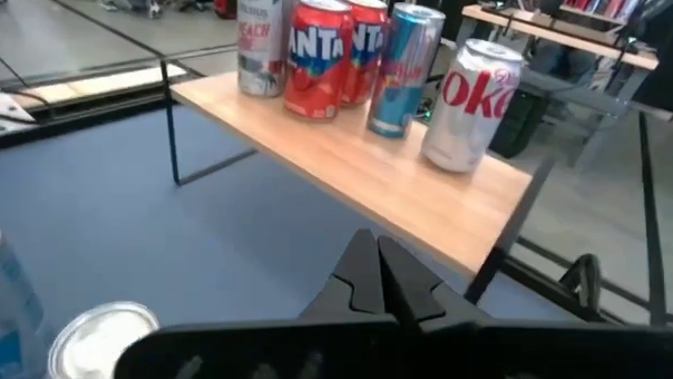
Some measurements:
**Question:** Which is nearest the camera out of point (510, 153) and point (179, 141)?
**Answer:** point (179, 141)

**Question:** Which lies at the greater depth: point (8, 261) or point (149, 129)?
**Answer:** point (149, 129)

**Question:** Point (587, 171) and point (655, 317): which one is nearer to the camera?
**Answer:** point (655, 317)

